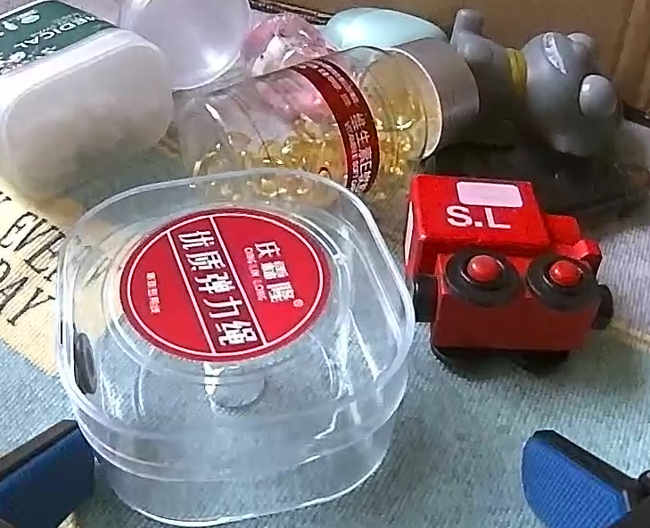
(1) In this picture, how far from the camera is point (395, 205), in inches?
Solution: 8.6 in.
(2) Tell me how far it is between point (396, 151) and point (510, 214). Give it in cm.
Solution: 4.4 cm.
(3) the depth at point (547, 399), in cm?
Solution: 16.5 cm.
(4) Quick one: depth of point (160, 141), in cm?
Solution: 23.2 cm.
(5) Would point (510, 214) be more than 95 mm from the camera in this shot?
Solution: Yes.
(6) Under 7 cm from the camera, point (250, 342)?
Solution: No.
